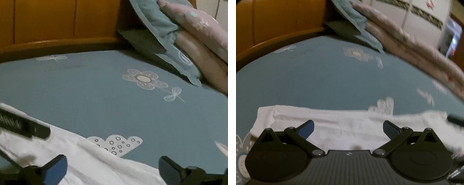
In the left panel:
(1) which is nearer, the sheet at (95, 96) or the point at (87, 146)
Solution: the point at (87, 146)
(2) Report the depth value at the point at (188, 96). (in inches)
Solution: ~21.7 inches
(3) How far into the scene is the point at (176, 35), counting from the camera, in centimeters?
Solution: ~73.8 centimeters
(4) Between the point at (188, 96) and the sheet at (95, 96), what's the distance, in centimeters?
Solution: ~29.9 centimeters
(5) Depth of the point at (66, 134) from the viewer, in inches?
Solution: ~12.4 inches
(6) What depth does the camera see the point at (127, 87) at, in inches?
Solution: ~21.3 inches
